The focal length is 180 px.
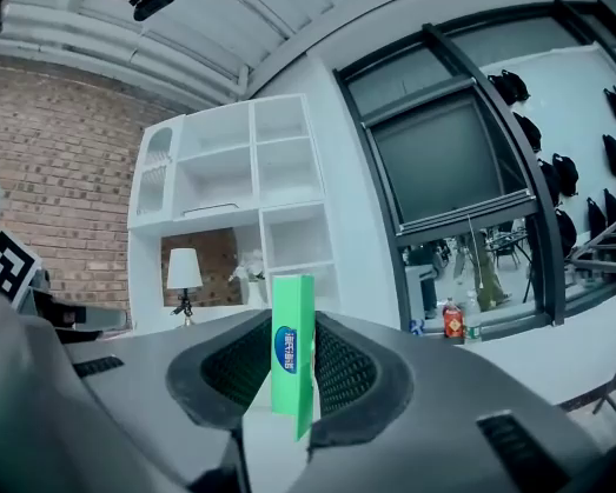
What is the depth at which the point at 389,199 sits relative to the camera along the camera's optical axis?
1.016 metres

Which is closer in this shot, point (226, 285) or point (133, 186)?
point (133, 186)

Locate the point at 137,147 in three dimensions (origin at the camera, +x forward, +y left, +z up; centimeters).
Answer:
(83.5, 122.7, 68.6)

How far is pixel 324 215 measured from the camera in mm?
736

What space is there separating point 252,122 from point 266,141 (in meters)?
0.156

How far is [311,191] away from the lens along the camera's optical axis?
93.9 centimetres

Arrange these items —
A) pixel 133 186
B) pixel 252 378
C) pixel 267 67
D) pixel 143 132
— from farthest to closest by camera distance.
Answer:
pixel 267 67 → pixel 143 132 → pixel 133 186 → pixel 252 378

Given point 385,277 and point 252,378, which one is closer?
point 252,378

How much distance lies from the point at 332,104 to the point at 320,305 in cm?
118.7

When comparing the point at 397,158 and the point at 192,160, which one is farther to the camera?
the point at 397,158

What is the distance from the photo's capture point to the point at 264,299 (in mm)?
798

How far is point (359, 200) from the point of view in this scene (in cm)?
85.6

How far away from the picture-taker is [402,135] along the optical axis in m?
1.009

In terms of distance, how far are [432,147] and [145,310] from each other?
1.926 m

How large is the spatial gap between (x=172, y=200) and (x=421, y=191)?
4.518 ft

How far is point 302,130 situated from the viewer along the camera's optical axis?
94.6cm

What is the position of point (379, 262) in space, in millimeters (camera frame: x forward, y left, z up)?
(806, -330, -79)

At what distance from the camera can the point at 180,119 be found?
707mm

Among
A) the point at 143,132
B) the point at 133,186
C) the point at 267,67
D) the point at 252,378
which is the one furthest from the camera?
the point at 267,67

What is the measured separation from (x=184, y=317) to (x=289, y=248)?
63.8 centimetres

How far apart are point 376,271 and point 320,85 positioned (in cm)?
126.6

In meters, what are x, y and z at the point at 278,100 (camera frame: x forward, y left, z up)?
(0.765, 0.146, 0.780)

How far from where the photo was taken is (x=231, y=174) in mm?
936
